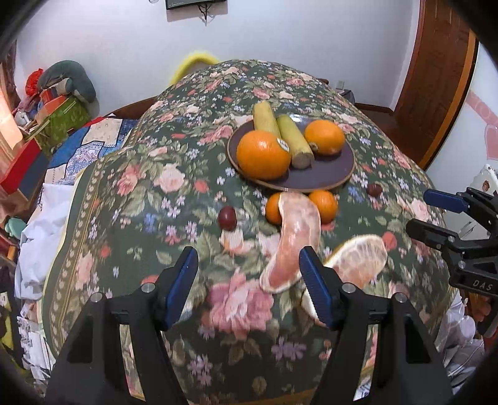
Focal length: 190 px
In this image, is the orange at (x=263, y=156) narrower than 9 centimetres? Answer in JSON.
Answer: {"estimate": true}
